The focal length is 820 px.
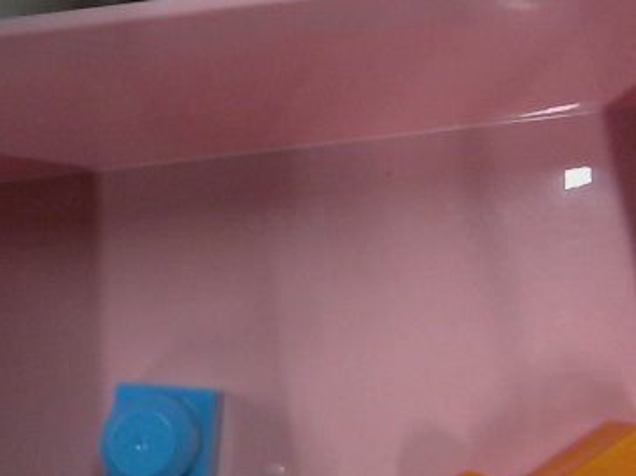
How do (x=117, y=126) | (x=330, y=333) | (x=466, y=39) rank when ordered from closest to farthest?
1. (x=466, y=39)
2. (x=117, y=126)
3. (x=330, y=333)

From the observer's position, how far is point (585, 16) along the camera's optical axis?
0.22m

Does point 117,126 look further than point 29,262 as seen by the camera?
No

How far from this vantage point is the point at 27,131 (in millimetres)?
251

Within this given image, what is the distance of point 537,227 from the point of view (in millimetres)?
280

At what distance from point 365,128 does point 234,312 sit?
0.253ft

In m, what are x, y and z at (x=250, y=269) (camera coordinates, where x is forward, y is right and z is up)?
(0.282, -0.023, -0.011)

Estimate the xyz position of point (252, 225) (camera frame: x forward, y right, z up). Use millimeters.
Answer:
(285, -23, 4)

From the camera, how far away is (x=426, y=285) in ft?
0.91

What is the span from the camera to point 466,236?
0.920 feet

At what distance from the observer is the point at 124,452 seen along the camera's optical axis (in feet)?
0.77

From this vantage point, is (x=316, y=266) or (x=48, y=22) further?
(x=316, y=266)

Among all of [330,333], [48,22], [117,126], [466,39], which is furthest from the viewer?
[330,333]

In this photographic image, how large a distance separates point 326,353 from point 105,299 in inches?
3.08

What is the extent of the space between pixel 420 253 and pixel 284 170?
56mm

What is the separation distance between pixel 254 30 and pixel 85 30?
0.134ft

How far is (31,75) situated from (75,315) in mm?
98

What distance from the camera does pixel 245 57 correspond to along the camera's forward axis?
0.22 metres

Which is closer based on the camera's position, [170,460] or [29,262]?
[170,460]

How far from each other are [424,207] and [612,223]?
2.50 inches

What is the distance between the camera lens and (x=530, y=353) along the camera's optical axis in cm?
27.3

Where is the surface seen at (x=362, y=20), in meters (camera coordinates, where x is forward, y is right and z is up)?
(0.204, 0.011, 0.055)

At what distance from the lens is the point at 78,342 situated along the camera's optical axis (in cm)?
28.0
